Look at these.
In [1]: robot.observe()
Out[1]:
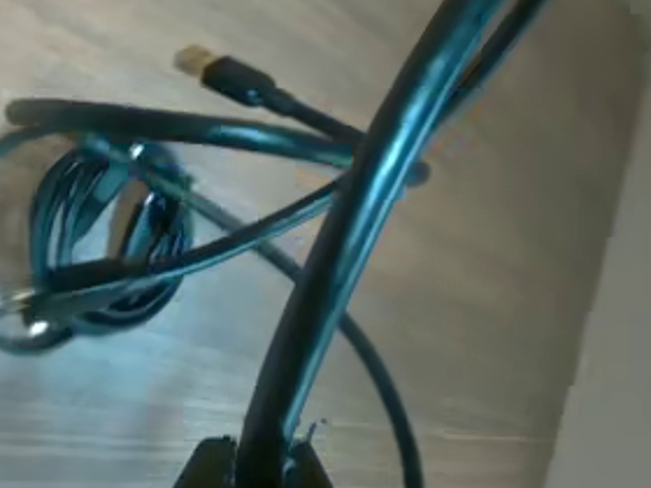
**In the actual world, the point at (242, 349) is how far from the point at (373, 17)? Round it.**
approx 24 cm

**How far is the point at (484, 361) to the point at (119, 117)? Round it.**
Just about 50 cm.

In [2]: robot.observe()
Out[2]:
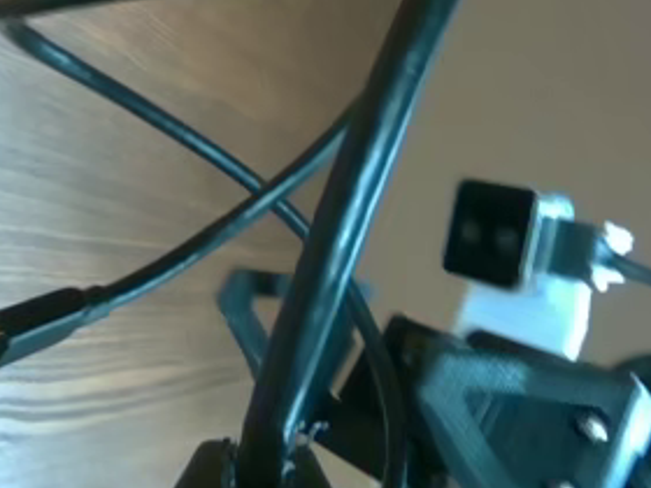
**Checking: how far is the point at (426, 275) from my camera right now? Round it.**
Close to 95 cm.

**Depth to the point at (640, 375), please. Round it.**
Somewhere near 33 cm.

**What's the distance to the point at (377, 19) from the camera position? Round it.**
Maybe 80 cm.

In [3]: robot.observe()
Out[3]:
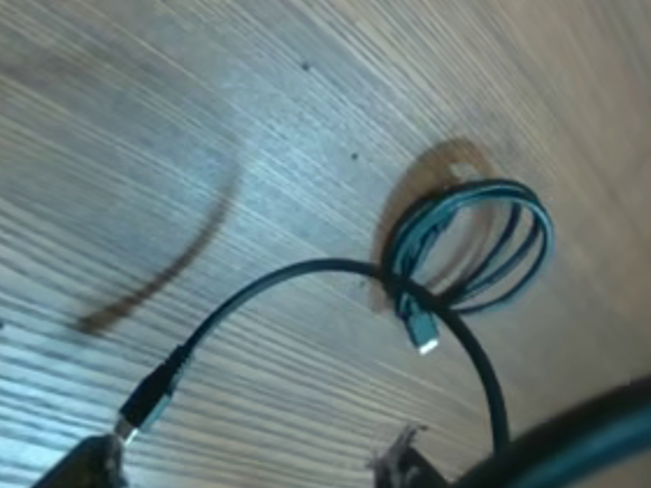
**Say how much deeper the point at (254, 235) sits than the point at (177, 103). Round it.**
Looks like 6 cm.

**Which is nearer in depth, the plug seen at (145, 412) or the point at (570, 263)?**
Looks like the plug seen at (145, 412).

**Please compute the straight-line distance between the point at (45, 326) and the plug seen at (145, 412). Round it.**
It's about 8 cm.

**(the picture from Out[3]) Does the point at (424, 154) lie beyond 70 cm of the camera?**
no

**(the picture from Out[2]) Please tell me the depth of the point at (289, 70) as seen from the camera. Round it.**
Roughly 67 cm from the viewpoint.

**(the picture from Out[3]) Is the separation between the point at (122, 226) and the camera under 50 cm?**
yes

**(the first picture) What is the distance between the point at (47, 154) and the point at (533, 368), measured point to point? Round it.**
About 63 cm.

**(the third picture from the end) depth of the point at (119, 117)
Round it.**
Estimated at 36 cm.

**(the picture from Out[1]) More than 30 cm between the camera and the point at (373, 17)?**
yes

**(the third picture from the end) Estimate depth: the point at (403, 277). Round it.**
Its depth is about 61 cm.

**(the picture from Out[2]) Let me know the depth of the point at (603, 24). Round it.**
Depth: 89 cm.

